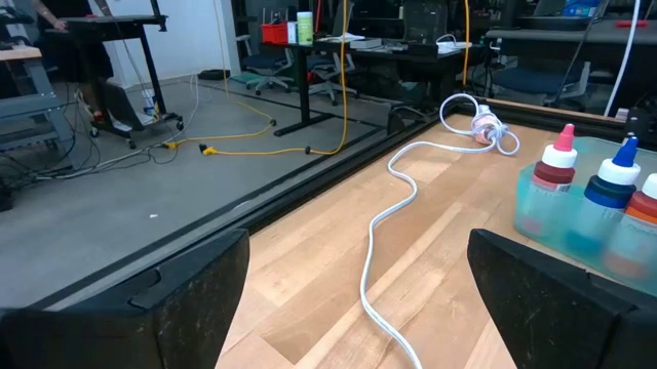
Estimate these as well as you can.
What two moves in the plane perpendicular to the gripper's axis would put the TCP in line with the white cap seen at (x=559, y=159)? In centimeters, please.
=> 20.9 centimeters to the right / 2.6 centimeters down
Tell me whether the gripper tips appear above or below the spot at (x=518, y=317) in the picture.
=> Above
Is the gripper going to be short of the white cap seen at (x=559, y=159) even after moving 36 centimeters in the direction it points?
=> No
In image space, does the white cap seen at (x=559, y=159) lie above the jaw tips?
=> Yes
